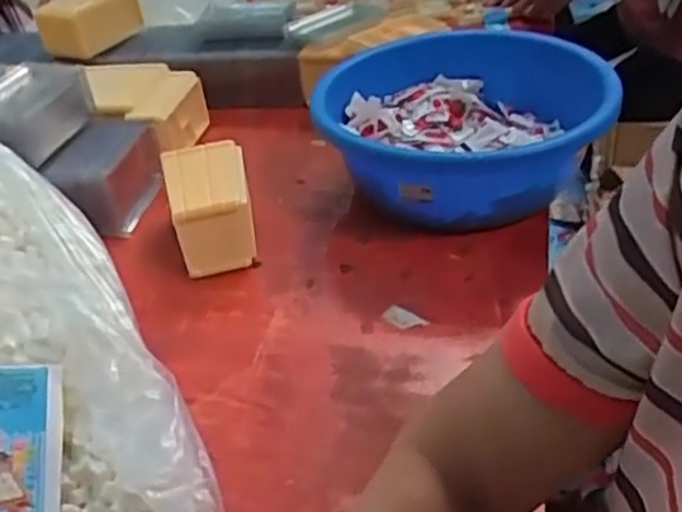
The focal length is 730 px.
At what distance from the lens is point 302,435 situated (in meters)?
0.579

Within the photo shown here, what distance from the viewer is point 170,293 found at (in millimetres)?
722

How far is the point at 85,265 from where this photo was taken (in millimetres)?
600

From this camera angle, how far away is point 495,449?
36.1cm

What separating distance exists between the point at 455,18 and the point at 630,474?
1.095 metres

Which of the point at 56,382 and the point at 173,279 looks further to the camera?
the point at 173,279

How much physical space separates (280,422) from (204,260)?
0.218 m

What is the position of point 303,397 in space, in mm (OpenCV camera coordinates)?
(-31, 118, 609)

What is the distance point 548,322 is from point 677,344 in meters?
0.057

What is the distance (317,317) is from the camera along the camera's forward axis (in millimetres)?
692

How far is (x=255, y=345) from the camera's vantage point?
674 mm

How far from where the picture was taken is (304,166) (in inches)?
35.69

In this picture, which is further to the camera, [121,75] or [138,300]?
[121,75]

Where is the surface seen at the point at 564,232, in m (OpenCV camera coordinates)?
(0.316, -0.033, 1.028)

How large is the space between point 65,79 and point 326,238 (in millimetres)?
365

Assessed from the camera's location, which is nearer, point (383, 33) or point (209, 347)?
point (209, 347)

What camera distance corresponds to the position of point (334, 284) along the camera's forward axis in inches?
28.96

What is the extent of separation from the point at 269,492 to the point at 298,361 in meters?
0.130

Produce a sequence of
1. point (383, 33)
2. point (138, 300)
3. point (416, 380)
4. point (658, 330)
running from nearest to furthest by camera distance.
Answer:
point (658, 330) < point (416, 380) < point (138, 300) < point (383, 33)

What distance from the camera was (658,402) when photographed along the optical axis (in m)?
0.287

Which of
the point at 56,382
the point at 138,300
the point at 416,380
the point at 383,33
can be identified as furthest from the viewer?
the point at 383,33

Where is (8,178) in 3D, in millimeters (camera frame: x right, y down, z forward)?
(-291, -68, 636)

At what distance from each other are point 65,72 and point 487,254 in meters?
0.540
